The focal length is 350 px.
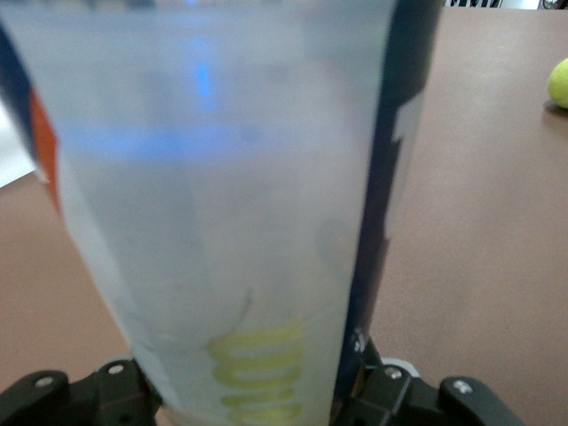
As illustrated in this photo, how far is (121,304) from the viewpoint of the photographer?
7.7cm

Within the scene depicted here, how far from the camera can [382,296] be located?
249 millimetres

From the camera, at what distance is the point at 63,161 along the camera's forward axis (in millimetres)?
57

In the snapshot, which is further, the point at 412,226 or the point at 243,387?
the point at 412,226

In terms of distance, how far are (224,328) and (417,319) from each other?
193mm

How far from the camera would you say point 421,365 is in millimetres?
210

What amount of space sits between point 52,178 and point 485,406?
0.118 metres

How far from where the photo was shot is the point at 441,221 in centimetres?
30.3

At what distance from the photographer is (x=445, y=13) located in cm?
87.0

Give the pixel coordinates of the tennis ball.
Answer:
(559, 84)

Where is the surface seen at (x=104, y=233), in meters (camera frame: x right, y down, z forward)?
(-0.034, 0.003, 0.064)

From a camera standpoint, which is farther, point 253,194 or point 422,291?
point 422,291

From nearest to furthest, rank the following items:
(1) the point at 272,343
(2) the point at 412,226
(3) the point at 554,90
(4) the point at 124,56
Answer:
(4) the point at 124,56 → (1) the point at 272,343 → (2) the point at 412,226 → (3) the point at 554,90

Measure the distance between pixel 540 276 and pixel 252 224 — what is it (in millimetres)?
274

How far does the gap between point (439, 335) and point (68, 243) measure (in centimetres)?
31.8

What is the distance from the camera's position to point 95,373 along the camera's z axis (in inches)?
4.29

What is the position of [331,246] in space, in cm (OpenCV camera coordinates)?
(0.9, 0.6, 7.1)

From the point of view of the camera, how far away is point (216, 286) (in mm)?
70
